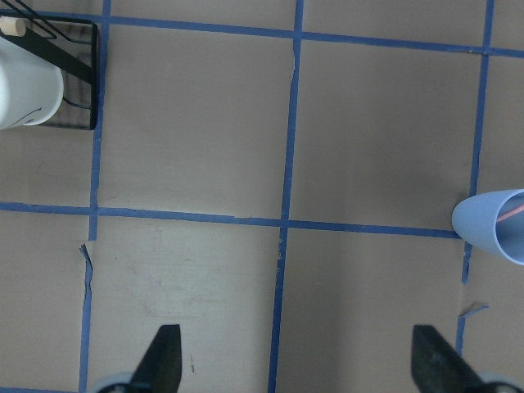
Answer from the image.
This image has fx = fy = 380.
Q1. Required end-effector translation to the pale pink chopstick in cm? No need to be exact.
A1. right: 26; up: 1; forward: 27

